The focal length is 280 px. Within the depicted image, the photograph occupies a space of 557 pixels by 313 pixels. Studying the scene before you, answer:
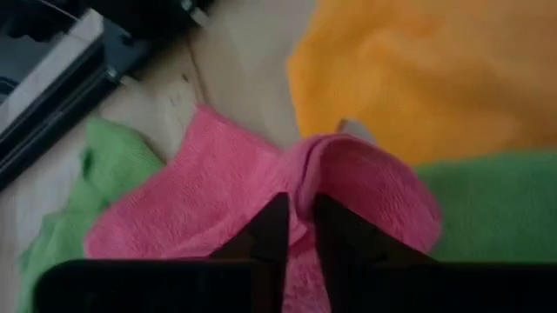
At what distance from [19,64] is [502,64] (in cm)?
219.3

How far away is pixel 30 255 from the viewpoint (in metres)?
0.308

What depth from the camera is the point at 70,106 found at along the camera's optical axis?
1.069 ft

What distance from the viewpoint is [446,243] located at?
0.415 ft

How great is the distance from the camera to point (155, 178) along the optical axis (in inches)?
8.37

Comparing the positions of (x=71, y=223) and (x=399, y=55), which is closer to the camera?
(x=399, y=55)

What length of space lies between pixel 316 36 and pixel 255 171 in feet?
0.322

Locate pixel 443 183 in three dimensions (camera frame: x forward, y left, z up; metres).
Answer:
(0.133, -0.077, -0.011)

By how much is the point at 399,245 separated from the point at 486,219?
8.4cm

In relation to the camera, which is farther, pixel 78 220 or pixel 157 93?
pixel 157 93

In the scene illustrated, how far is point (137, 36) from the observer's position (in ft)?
0.910

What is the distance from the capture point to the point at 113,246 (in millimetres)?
188

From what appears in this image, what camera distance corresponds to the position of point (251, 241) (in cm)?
6.6

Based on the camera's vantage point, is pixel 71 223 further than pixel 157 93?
No

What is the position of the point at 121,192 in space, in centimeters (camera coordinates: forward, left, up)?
(25.1, 14.2, -3.0)

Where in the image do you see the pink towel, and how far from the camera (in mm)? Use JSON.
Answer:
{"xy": [261, 183], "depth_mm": 183}

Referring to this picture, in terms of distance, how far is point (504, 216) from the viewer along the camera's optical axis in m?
0.118

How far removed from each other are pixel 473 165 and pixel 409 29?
8.7cm
